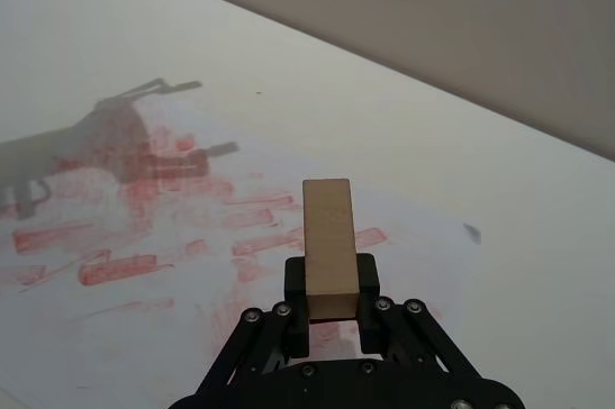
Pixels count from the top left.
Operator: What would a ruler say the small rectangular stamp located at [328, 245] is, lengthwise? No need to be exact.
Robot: 2 inches.
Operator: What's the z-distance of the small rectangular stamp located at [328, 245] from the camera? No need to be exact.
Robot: 6 inches.
